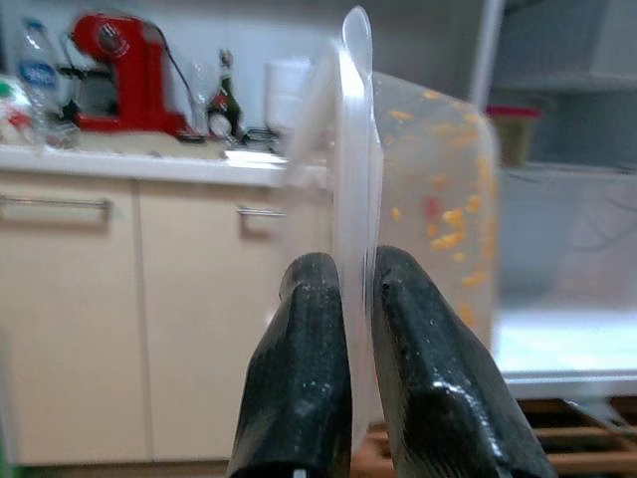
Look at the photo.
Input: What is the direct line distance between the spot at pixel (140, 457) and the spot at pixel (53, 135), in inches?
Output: 27.0
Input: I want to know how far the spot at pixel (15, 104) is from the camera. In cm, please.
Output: 67.6
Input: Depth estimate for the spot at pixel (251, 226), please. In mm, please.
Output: 732
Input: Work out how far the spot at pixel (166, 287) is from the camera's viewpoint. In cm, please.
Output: 75.7
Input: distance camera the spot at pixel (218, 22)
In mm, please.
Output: 1042
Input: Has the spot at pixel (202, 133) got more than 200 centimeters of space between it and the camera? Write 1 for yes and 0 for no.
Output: 0
